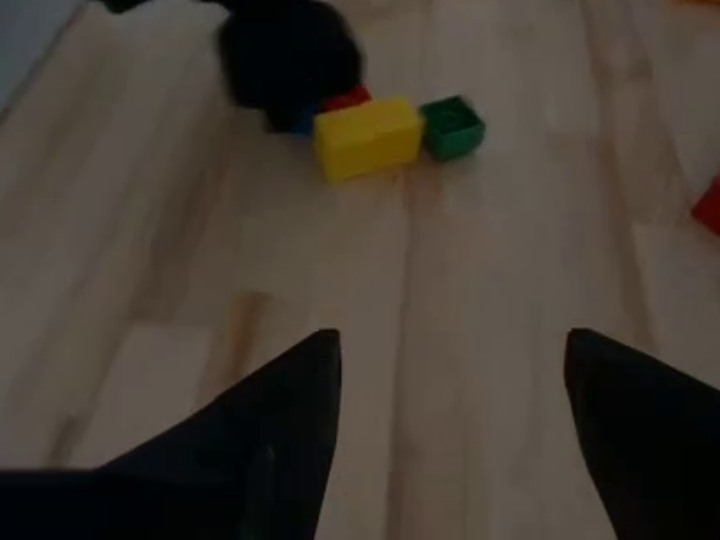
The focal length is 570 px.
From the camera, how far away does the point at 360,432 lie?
0.266 m

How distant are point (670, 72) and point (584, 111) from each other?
101 mm

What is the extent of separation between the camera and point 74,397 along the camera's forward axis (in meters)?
0.272

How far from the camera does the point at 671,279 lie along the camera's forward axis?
31.9 cm

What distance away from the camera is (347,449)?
0.858ft

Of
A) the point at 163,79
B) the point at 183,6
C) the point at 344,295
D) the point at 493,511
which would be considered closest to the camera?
the point at 493,511

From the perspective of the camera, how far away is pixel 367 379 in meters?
0.280

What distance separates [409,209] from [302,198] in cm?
6.4

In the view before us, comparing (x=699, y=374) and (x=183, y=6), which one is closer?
(x=699, y=374)

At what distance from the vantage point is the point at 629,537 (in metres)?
0.081

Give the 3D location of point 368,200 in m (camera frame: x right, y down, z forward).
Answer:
(0.006, -0.042, 0.345)

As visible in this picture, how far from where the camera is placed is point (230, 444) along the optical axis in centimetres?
6.4

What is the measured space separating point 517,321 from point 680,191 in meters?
0.162

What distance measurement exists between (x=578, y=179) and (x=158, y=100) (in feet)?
0.934

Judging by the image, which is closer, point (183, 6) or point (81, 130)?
point (81, 130)

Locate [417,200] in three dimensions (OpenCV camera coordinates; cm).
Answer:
(3.6, -4.2, 34.6)

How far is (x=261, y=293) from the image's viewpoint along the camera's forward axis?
12.07 inches

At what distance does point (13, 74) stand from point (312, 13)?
227 mm

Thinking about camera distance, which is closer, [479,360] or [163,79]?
[479,360]

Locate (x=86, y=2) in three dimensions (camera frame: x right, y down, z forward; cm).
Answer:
(-20.9, -20.5, 44.6)

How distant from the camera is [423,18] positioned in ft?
1.497

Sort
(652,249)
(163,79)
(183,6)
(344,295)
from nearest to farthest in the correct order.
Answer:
(344,295) → (652,249) → (163,79) → (183,6)

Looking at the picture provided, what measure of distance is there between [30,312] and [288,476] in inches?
10.57
